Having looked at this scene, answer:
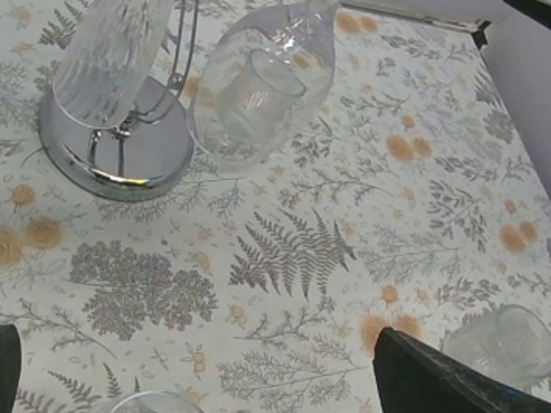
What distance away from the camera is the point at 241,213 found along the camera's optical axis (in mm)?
601

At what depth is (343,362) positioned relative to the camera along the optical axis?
1.867 feet

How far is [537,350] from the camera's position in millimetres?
690

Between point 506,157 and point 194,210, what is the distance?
498 millimetres

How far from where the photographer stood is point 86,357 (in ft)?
1.48

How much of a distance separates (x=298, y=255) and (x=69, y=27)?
1.072 feet

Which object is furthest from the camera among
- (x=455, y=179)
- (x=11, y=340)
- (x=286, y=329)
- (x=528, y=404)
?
(x=455, y=179)

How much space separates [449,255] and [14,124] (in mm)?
487

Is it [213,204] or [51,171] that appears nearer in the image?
[51,171]

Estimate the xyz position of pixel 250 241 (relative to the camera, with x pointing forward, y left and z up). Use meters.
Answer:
(0.589, 0.025, -0.034)

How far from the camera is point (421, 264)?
68.8cm

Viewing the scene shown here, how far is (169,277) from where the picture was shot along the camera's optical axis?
524mm

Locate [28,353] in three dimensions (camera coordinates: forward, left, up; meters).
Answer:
(0.430, 0.185, -0.109)

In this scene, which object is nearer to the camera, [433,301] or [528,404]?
[528,404]

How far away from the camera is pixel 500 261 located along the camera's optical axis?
2.489 ft

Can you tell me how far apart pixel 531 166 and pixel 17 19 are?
0.69 meters

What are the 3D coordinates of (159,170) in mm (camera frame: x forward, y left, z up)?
(556, 107, 33)

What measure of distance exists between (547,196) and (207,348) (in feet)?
1.93

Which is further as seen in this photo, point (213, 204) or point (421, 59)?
point (421, 59)

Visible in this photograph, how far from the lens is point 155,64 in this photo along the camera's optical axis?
64.8 centimetres

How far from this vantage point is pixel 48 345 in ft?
1.45

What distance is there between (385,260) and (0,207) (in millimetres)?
393

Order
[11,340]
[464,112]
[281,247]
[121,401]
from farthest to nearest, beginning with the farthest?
[464,112], [281,247], [121,401], [11,340]
